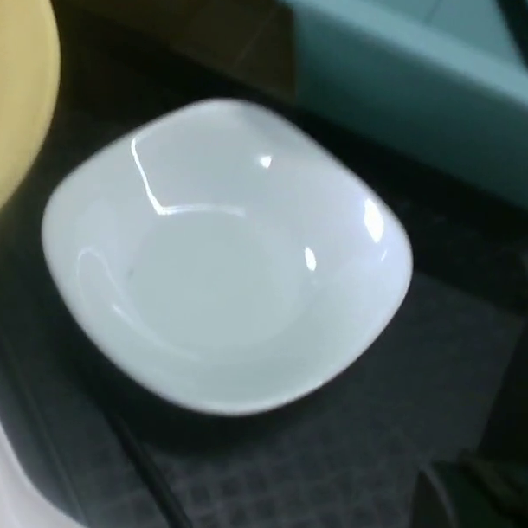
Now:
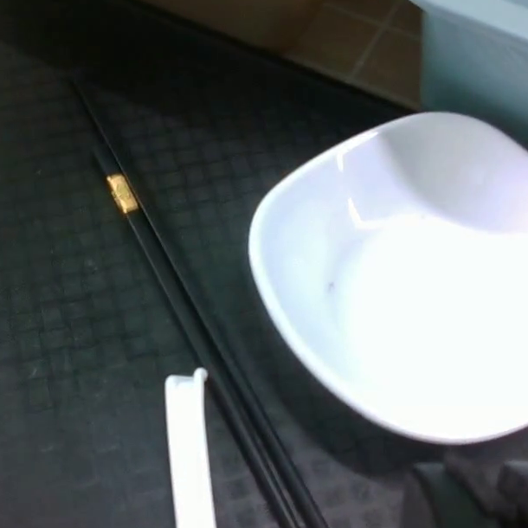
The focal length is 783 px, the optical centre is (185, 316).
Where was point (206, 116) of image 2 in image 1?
[89, 95]
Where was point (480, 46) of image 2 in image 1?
[343, 37]
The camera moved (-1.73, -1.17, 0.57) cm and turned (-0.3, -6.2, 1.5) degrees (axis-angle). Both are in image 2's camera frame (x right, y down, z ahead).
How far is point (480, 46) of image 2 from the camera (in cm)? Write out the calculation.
Same point in image 1: (343, 37)
Lens distortion: small
Corrected for the turn = (343, 37) rotated by (0.3, 6.2, -1.5) degrees = (426, 19)
Parallax in x = 426 - 480 = -54 px
Pixels from centre = 426 - 185 = 241 px
Depth = (focal length * move right - pixels from centre * move ahead) / parallax = (783 * (-1.73) - 241 * 0.57) / (-54) = (-1354.59 - 137.37) / (-54) = -1491.96 / (-54) = 27.6 cm
